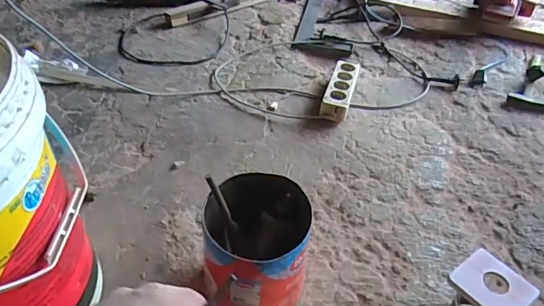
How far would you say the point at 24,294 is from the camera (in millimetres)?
512

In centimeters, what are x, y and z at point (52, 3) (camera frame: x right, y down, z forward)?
(-62.7, -42.6, 133.5)

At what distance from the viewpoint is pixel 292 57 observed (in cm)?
116.8

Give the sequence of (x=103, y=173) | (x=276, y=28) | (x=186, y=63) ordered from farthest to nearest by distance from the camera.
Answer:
(x=276, y=28), (x=186, y=63), (x=103, y=173)

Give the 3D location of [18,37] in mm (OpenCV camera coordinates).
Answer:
(-643, -293, 1189)

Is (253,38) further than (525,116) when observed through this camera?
Yes

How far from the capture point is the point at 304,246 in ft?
1.869

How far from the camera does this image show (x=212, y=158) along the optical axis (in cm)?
89.1

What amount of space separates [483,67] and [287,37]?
50.9 cm

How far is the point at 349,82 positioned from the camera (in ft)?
3.341

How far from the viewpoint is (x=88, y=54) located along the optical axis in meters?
1.148

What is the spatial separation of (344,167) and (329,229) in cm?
15.1

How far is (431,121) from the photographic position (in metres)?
1.005

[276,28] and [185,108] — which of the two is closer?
[185,108]

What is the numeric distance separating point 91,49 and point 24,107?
775mm

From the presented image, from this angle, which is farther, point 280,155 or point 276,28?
point 276,28

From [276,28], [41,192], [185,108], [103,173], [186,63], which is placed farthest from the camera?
[276,28]

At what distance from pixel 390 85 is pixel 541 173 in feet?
1.242

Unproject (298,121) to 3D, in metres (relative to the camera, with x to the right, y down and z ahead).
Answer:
(0.056, -0.066, 0.970)

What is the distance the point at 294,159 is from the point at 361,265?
0.256 metres

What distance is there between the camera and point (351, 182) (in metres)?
0.854

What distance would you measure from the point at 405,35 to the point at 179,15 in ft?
2.024

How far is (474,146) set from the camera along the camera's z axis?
947mm
